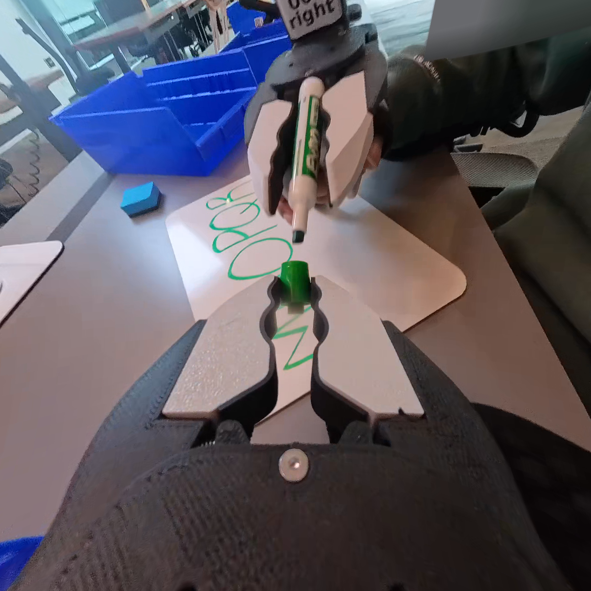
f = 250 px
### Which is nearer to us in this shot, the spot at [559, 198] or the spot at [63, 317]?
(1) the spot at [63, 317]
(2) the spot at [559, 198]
2

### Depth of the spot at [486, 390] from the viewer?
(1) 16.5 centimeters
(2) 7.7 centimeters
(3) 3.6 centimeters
1

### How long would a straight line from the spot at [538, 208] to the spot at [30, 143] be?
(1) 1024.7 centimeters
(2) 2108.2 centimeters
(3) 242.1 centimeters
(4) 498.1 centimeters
4

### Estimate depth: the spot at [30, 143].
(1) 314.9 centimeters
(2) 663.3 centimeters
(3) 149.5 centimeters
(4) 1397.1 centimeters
1

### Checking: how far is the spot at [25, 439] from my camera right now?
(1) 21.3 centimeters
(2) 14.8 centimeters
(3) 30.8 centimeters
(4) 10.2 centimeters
1

